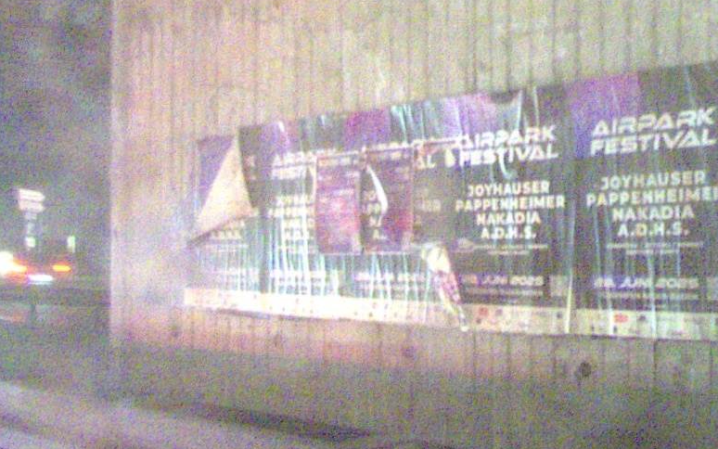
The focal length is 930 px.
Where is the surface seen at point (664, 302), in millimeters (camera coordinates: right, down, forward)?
(955, 239, 2792)

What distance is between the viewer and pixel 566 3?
3.10m

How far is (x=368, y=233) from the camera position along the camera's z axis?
384 centimetres

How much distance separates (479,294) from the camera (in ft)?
11.0

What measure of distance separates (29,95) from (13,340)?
8501 mm

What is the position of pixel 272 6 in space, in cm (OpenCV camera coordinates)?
(-38, -96, 430)

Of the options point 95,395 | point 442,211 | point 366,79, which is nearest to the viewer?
point 442,211

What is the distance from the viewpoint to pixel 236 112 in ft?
14.8

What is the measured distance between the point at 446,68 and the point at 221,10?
1500 mm

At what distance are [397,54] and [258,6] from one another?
0.97 m

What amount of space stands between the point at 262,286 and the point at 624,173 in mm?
1924

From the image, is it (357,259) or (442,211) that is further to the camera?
(357,259)

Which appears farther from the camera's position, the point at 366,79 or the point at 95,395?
the point at 95,395

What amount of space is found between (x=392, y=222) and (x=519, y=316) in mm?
698

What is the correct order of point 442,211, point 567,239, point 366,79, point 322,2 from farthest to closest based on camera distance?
point 322,2
point 366,79
point 442,211
point 567,239

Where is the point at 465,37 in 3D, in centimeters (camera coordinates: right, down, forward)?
(40, -68, 343)

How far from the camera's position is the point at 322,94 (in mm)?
4017

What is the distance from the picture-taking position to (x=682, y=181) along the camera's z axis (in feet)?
9.12

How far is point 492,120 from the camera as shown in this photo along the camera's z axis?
3.31 meters

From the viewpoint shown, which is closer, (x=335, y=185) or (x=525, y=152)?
(x=525, y=152)

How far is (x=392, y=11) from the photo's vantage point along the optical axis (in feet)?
12.1

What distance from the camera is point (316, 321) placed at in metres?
4.01

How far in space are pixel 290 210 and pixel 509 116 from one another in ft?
4.13
